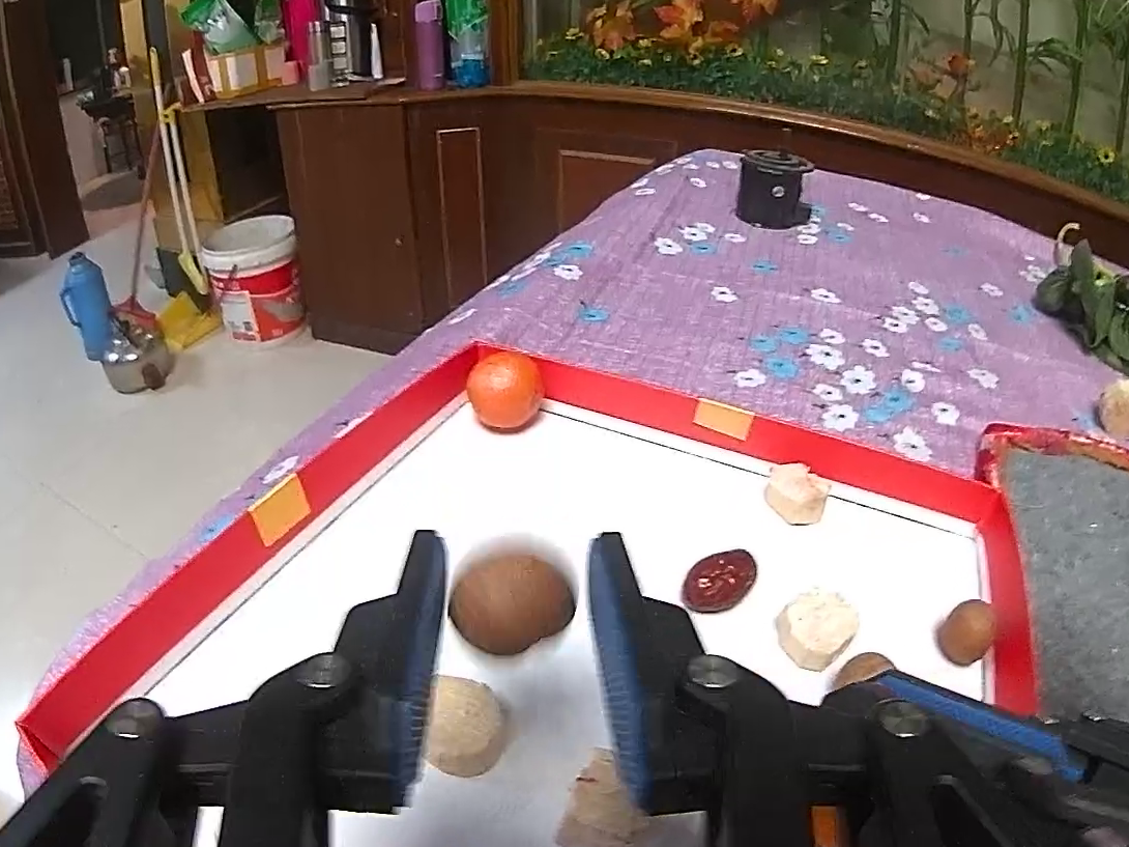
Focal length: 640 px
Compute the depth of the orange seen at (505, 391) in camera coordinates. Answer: approximately 27.9cm
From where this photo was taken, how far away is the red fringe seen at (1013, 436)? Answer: approximately 26.4cm
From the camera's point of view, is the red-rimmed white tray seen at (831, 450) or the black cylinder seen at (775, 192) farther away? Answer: the black cylinder
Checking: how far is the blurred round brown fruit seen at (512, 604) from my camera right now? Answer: approximately 11.2cm
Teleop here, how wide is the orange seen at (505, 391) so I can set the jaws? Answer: approximately 3.4cm
